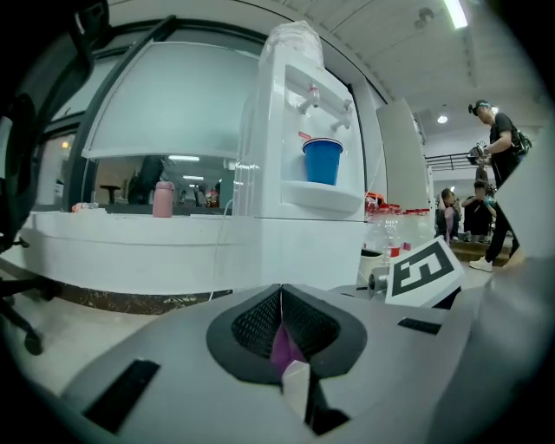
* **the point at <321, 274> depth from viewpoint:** 24 centimeters
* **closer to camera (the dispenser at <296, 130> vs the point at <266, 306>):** the point at <266, 306>
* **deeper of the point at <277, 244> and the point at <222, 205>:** the point at <222, 205>
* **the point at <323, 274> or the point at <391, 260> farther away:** the point at <391, 260>
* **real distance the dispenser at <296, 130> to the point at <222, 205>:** 73 centimeters
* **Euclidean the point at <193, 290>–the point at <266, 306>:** 48 centimeters
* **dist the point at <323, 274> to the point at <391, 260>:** 68 centimeters
